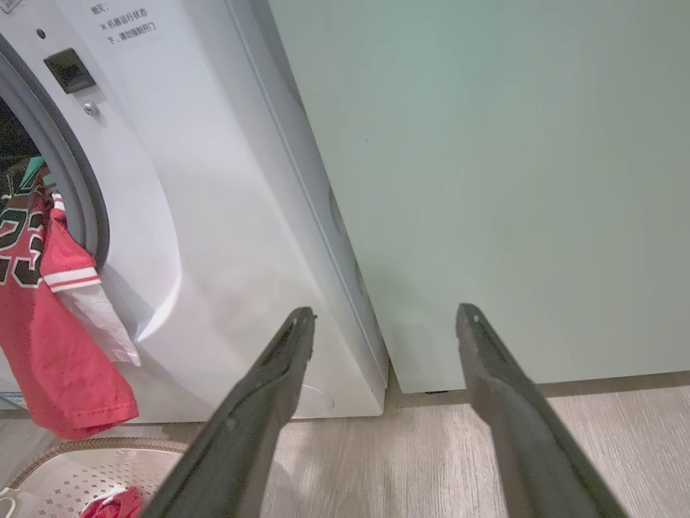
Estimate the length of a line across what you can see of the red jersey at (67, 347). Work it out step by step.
Real span ≈ 23.6 cm
Endpoints: (2, 213), (106, 428)
Span in pixels = √((106 − 2)² + (428 − 213)²) = 239 px
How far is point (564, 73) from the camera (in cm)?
18.8
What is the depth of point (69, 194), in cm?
27.0
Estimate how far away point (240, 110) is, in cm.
20.8
